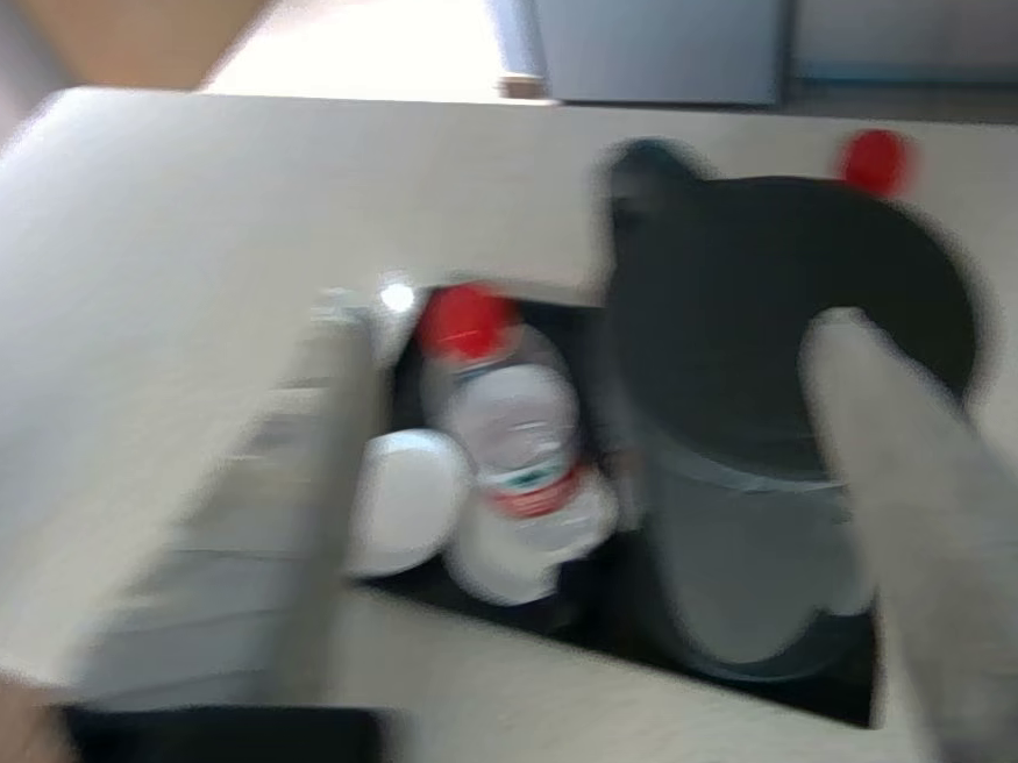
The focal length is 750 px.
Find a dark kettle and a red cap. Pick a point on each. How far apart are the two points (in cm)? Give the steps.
Dark kettle: pixel (778, 316), depth ≈ 22.3 cm
Red cap: pixel (876, 161), depth ≈ 54.9 cm
Offset across the image ≈ 23.2 cm
Depth offset = 54.9 - 22.3 = 32.6 cm
Straight-line distance = √(offset across the image² + depth offset²) = √(23.2² + 32.6²) = 40.0 cm
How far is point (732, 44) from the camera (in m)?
1.710
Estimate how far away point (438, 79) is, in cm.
226.1
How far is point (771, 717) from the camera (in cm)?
38.4
